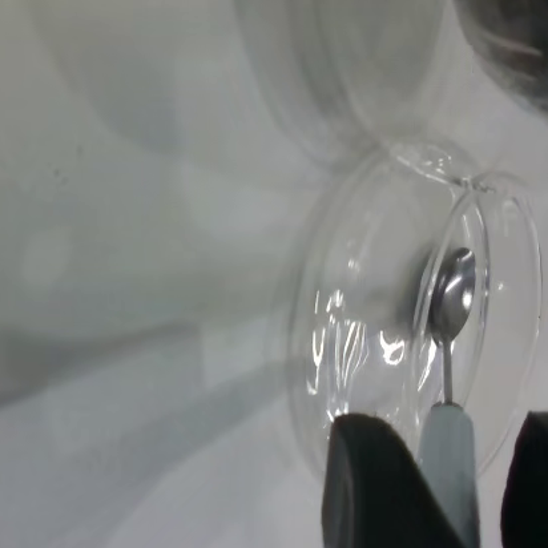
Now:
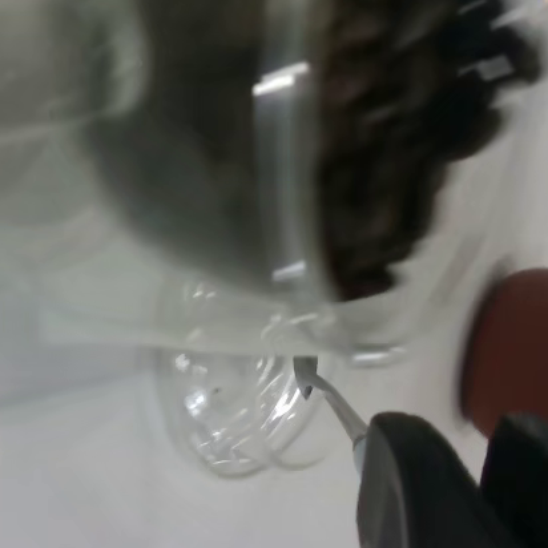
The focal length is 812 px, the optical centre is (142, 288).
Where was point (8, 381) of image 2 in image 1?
[336, 273]
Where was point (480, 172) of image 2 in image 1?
out of view
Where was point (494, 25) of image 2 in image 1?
out of view
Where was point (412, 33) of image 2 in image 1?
out of view
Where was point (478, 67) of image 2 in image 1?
out of view
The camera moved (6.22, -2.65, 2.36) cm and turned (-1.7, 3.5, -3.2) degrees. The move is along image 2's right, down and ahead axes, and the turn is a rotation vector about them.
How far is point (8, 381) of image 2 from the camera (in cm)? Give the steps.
In image 1: (336, 273)
Lens distortion: small
With the camera's turn undone = (336, 273) rotated by (1.7, -3.5, 3.2) degrees = (286, 259)
Disparity in x = 286 − 8 = 278 px
Pixels from centre = 286 − 142 = 144 px
Depth = (focal length × move right − pixels from centre × move ahead) ÷ disparity = (812 × 6.22 − 144 × 2.36) ÷ 278 = (5050.64 − 339.84) ÷ 278 = 4710.8 ÷ 278 = 16.9 cm
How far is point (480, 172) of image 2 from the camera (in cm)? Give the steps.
In image 1: out of view, so can't triangulate
Estimated depth ≈ 36.9 cm
